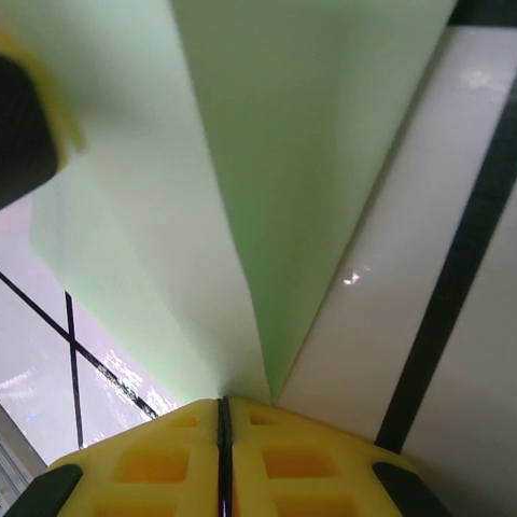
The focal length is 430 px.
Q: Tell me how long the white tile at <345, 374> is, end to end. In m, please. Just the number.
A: 0.062
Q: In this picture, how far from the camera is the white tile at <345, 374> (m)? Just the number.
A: 0.070
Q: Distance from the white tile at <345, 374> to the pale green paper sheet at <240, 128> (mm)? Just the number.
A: 44
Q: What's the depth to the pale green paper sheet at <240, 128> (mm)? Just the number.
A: 68
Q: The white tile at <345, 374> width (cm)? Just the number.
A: 1.1
